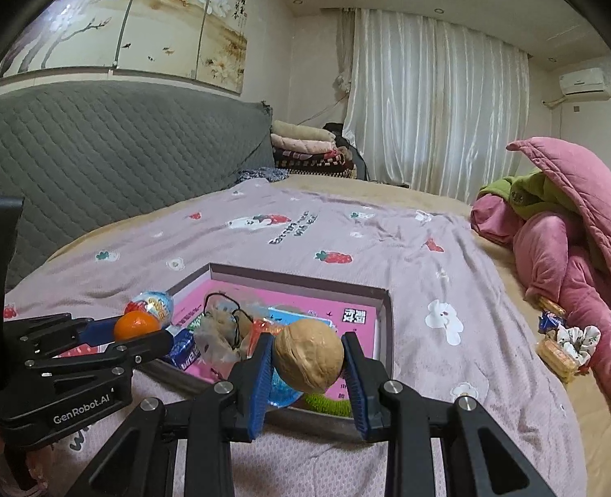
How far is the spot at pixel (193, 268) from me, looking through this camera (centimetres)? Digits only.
44.4
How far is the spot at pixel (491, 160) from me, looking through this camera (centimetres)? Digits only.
215.6
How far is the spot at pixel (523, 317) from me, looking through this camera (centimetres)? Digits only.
32.5
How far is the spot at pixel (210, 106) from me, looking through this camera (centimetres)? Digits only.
116.0
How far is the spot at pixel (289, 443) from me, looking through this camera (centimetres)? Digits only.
16.2
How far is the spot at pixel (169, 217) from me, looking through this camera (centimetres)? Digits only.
71.9
